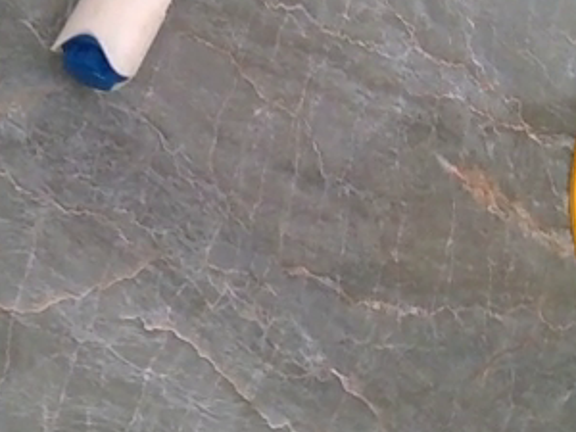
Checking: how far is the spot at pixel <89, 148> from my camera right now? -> The spot at pixel <89, 148> lies at roughly 18 centimetres from the camera.
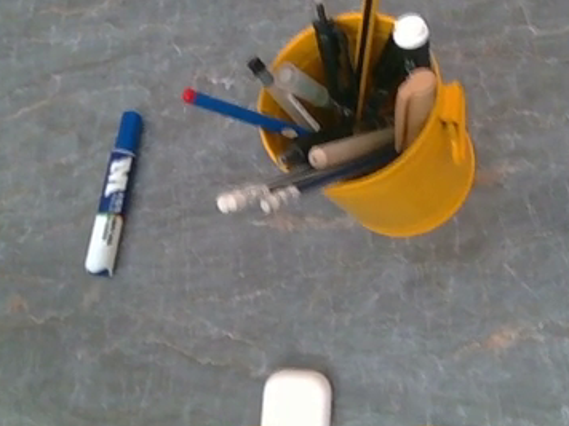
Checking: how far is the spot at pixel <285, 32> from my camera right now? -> The spot at pixel <285, 32> lies at roughly 47 centimetres from the camera.
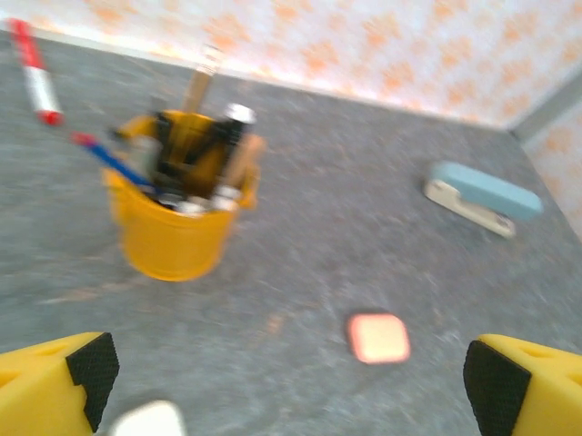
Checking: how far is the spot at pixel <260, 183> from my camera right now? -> The spot at pixel <260, 183> lies at roughly 41 centimetres from the camera.
